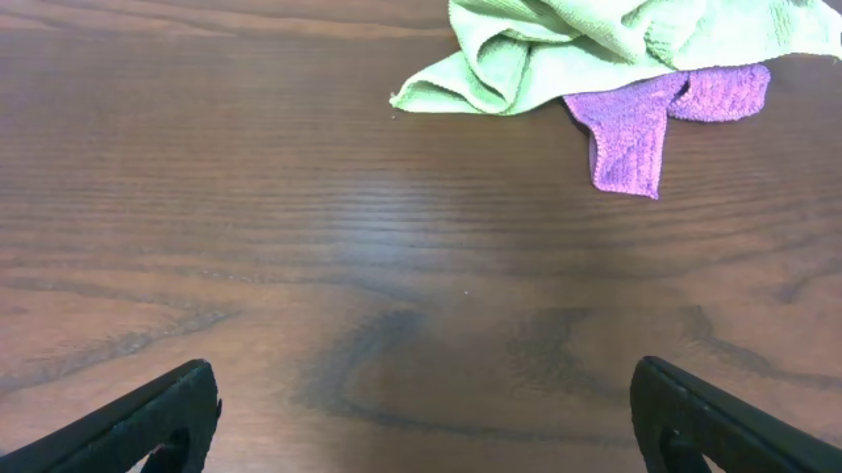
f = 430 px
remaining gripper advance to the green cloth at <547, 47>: 0.20m
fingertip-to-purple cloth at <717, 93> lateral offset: 0.17m to the right
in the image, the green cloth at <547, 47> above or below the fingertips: above
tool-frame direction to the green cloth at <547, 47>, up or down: up
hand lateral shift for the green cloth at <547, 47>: 0.08m to the right
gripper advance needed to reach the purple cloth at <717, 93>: 0.19m
